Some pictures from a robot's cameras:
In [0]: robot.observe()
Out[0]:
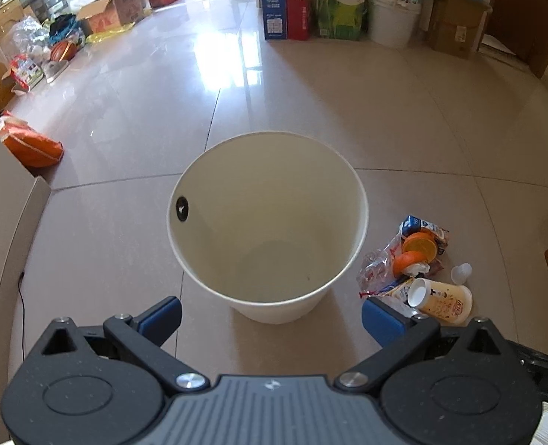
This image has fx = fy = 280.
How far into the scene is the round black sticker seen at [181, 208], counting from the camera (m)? approx. 0.355 m
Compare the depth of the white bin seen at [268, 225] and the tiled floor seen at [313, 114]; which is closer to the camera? the white bin
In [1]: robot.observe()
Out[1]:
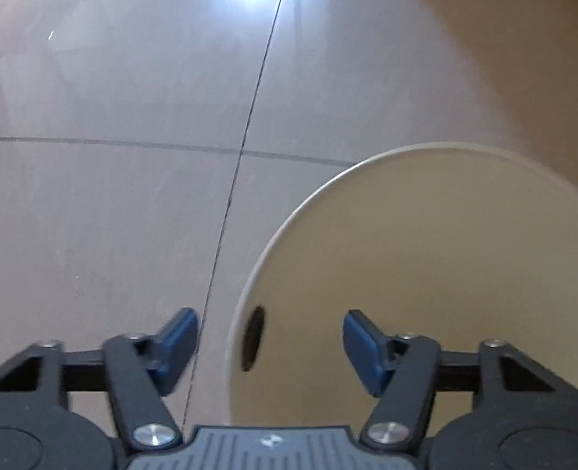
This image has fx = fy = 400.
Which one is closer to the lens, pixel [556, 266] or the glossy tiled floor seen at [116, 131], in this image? pixel [556, 266]
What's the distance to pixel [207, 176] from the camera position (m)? approx. 0.515 m
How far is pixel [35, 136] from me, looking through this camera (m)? approx. 0.537 m
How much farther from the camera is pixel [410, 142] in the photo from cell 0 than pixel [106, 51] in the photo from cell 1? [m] 0.116 m
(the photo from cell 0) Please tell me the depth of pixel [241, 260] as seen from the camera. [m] approx. 0.551 m
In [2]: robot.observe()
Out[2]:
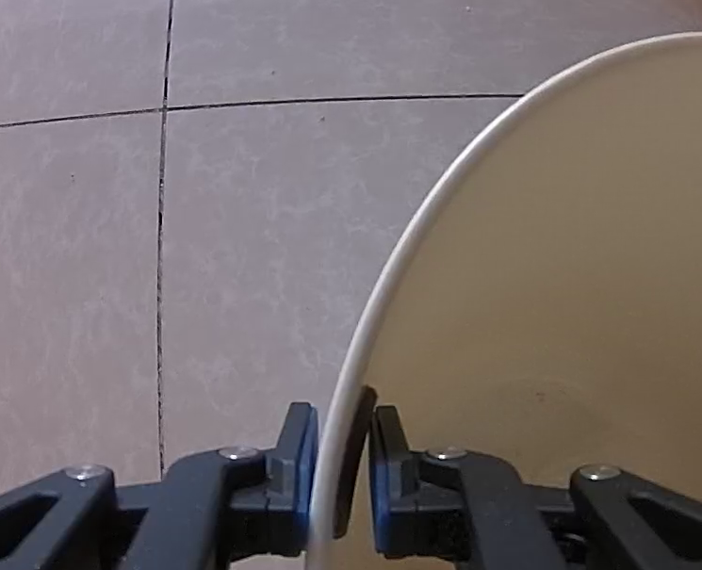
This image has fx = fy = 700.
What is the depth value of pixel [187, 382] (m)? approx. 0.390 m
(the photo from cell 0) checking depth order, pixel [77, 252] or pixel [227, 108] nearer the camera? pixel [77, 252]
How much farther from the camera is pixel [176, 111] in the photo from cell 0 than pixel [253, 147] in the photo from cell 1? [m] 0.314 m
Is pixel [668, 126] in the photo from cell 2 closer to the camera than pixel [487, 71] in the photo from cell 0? yes
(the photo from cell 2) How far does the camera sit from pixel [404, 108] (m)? approx. 0.456 m
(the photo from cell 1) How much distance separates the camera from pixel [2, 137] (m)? approx. 0.536 m
